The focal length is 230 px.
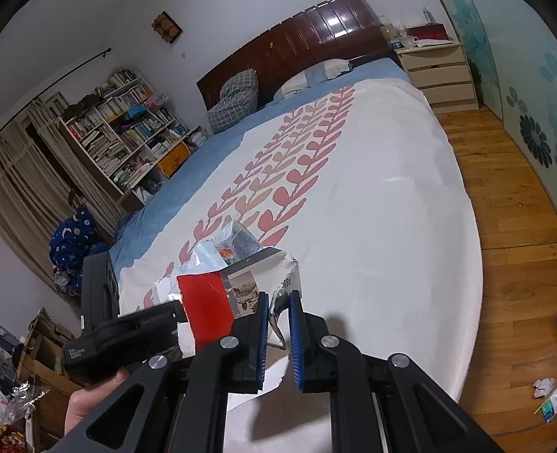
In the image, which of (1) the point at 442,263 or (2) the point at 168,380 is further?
(1) the point at 442,263

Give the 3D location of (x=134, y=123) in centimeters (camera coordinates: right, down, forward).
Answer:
(-151.4, -112.3, 193.4)

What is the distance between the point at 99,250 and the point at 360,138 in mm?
1798

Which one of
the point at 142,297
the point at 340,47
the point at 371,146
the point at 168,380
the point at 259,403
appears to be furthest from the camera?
the point at 340,47

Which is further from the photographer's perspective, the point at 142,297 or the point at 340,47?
the point at 340,47

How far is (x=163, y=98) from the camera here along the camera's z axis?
2.110 meters

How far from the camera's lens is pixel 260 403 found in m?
0.143

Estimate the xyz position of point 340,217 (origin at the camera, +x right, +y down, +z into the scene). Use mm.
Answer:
(76, -11, 277)

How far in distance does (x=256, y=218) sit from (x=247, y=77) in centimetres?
168.8

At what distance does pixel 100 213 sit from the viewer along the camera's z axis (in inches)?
69.53

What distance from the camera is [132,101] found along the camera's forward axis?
1903 mm

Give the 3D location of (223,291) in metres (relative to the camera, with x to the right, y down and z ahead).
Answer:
(-0.032, 0.038, 0.129)

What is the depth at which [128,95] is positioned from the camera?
6.109 ft

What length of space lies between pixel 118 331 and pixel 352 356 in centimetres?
14.8

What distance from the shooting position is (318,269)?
0.230 meters

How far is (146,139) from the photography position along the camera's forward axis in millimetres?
2044

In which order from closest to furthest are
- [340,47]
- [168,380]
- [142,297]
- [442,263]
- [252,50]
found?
[168,380] < [442,263] < [142,297] < [340,47] < [252,50]

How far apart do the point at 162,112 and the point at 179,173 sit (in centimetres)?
136.1

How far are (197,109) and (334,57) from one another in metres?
1.558

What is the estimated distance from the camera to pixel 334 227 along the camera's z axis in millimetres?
270

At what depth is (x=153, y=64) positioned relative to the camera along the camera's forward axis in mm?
1862

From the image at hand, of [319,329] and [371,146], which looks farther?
[371,146]

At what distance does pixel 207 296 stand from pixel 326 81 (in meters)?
1.471
